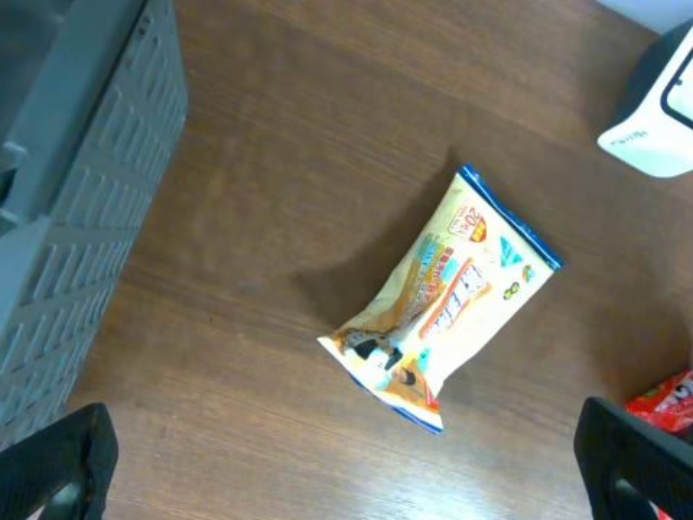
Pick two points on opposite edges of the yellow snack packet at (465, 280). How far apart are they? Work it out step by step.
Physical size ≈ 20.6 cm
Edge pixels: (372, 392), (517, 219)
Size in pixels = √((517 - 372)² + (392 - 219)²) = 226 px
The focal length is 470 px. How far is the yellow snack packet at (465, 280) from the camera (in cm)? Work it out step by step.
Depth = focal length × physical size / size in pixels = 470 × 20.6 / 226 = 42.8 cm
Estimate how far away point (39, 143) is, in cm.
13.6
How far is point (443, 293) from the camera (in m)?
0.410
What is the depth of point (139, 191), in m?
0.322
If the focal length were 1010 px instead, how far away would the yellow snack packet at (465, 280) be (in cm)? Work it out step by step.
Depth = focal length × physical size / size in pixels = 1010 × 20.6 / 226 = 92.1 cm
